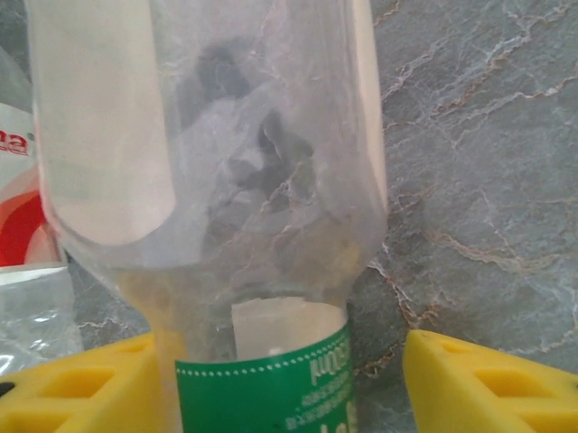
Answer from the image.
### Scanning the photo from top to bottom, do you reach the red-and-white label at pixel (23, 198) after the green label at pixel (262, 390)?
no

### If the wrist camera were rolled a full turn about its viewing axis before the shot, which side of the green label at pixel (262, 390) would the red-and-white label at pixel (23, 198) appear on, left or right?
left

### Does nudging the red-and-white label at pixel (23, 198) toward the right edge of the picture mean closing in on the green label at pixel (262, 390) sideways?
yes

